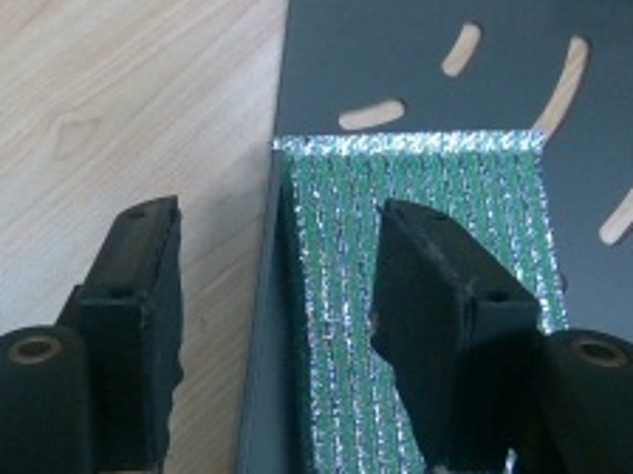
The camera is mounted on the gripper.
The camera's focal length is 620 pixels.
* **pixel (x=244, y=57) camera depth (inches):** 8.9
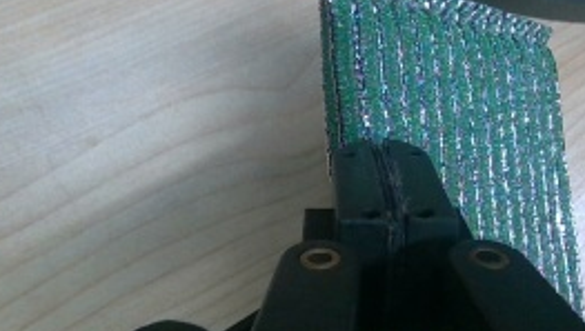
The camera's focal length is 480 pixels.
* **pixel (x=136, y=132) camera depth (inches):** 6.5
